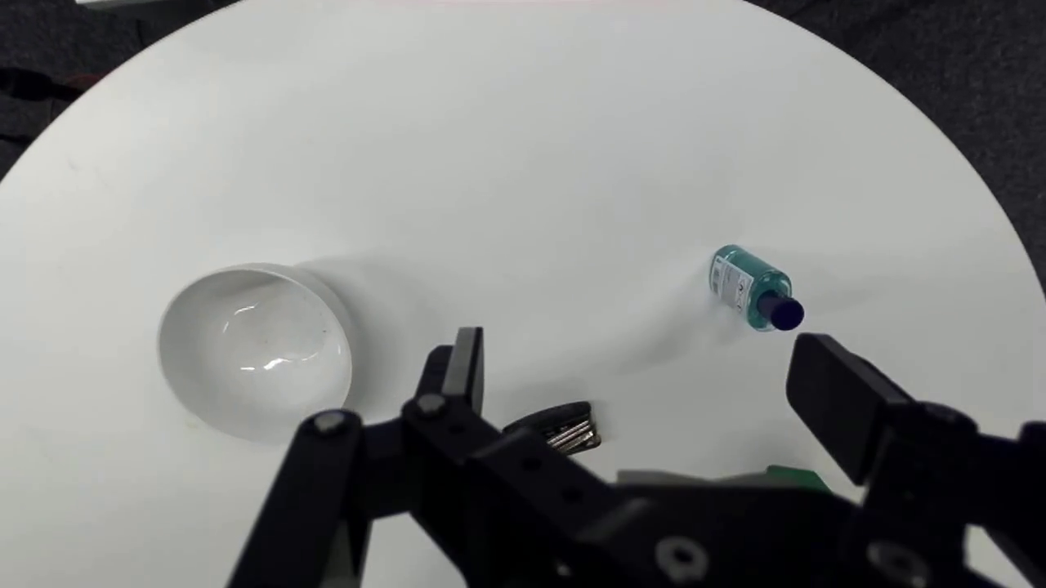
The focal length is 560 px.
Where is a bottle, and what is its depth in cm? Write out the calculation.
Location: (749, 284)
Edge pixels: (737, 311), (775, 268)
Size in the image = sqrt((775 - 737)**2 + (311 - 268)**2) = 57 px
Real size ~ 4.3 cm
Depth = focal length * real size / size in the image = 560 * 4.3 / 57 = 42.2 cm
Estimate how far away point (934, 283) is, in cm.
50.8
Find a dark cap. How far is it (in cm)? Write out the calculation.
Location: (779, 307)
Edge pixels: (764, 293), (798, 325)
Size in the image = sqrt((798 - 764)**2 + (325 - 293)**2) = 47 px
Real size ~ 3.2 cm
Depth = focal length * real size / size in the image = 560 * 3.2 / 47 = 38.1 cm
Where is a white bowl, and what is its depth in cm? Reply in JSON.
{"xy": [256, 360], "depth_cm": 50.4}
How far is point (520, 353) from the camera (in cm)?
52.6
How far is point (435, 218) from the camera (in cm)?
48.7
